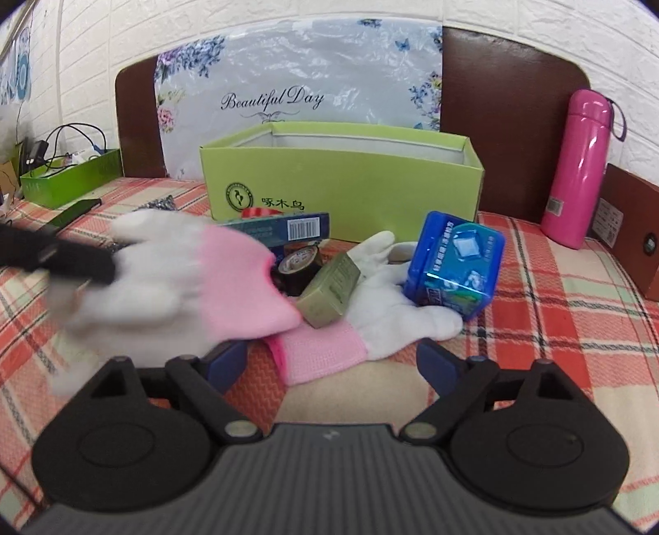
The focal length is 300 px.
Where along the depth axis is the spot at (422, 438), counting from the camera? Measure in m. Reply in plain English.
Along the camera's viewing axis, the spot at (422, 438) is 0.053 meters out.

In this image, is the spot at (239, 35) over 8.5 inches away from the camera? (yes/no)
yes

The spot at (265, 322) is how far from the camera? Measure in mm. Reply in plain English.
The spot at (265, 322) sits 163 millimeters from the camera.

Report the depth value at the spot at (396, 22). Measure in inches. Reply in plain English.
From where the picture was taken, the spot at (396, 22) is about 11.6 inches away.

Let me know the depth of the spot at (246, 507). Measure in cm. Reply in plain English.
The spot at (246, 507) sits 3.5 centimeters from the camera.

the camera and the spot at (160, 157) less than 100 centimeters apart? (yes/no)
yes

